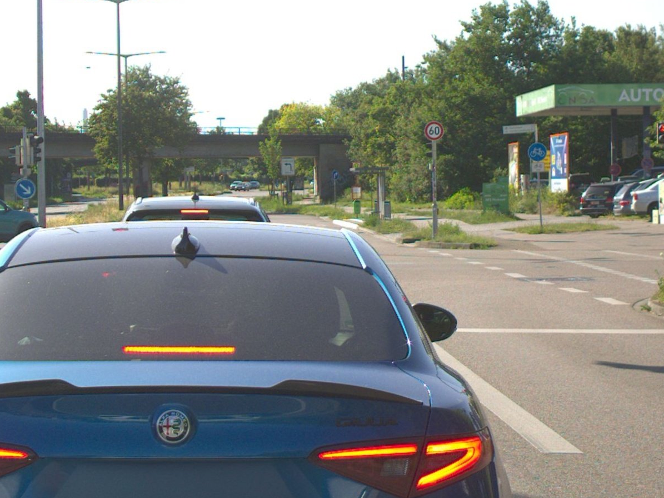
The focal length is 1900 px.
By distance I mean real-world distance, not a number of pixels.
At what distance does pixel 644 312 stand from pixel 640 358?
6741 millimetres

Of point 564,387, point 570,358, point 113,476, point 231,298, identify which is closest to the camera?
point 113,476

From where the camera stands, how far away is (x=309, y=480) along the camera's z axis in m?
4.63

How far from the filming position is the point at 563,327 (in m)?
21.8

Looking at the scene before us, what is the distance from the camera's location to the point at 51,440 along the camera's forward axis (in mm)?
4564

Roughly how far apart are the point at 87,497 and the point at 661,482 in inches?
254

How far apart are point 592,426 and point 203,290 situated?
8090mm

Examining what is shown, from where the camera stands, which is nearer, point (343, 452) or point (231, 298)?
point (343, 452)

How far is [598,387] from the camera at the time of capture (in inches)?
608

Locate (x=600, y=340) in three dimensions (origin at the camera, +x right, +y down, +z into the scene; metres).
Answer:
(2.84, 0.96, 20.21)

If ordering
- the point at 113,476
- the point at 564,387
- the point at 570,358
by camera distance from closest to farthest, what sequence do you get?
the point at 113,476, the point at 564,387, the point at 570,358

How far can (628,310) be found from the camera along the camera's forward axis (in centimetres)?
2471

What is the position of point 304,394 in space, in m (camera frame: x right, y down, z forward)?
(-0.07, 0.36, 4.74)

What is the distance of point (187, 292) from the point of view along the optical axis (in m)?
5.15

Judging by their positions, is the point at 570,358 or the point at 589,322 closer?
the point at 570,358

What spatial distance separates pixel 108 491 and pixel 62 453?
148mm

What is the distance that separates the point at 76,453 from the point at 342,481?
2.10 ft

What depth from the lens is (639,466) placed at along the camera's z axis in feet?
36.1

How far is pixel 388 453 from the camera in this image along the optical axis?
183 inches

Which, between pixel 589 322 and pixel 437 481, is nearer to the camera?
pixel 437 481

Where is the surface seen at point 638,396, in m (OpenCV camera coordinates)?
(2.37, 1.13, 14.88)

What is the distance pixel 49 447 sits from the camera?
15.0 feet

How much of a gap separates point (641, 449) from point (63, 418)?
7.56 meters
